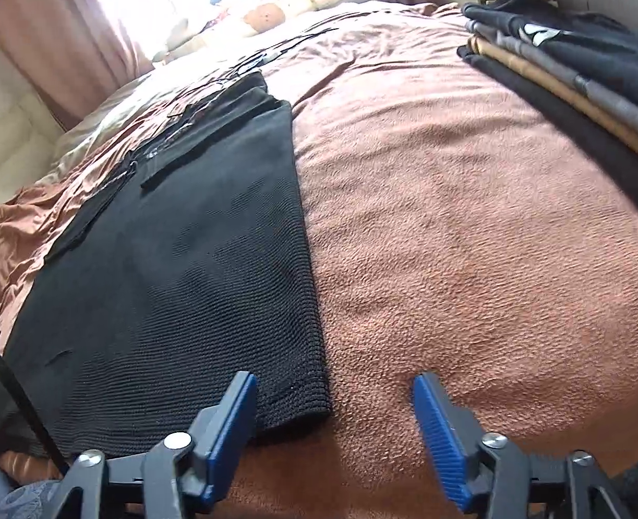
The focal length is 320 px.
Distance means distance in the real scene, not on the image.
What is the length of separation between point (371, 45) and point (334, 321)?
0.569 meters

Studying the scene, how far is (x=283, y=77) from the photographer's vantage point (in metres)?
0.573

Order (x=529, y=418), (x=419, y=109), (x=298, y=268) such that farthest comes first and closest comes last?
(x=419, y=109) → (x=298, y=268) → (x=529, y=418)

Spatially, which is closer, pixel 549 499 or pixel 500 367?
pixel 549 499

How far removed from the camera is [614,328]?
118 mm

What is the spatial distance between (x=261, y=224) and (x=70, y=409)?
235 mm

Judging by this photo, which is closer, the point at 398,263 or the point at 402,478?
the point at 402,478

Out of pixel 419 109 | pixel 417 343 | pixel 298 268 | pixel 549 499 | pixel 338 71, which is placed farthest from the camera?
pixel 338 71

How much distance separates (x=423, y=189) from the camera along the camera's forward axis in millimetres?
230

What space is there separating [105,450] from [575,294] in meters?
0.307

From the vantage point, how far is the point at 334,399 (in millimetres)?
151

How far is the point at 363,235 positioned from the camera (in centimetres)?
22.0

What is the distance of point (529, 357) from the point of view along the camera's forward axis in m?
0.132

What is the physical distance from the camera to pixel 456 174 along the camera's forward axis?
22.9cm

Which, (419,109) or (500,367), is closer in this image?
(500,367)

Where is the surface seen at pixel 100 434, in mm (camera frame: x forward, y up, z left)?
(168, -117, 158)

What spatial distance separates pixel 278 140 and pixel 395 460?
33.6 centimetres

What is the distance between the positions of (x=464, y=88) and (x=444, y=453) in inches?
14.99

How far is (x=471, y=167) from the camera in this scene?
0.229m

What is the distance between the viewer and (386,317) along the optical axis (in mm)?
174

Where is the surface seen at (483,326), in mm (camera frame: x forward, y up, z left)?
(151, -33, -85)

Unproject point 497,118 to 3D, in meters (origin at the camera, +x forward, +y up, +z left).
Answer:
(0.260, 0.141, -0.167)

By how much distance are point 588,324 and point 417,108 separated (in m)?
0.274
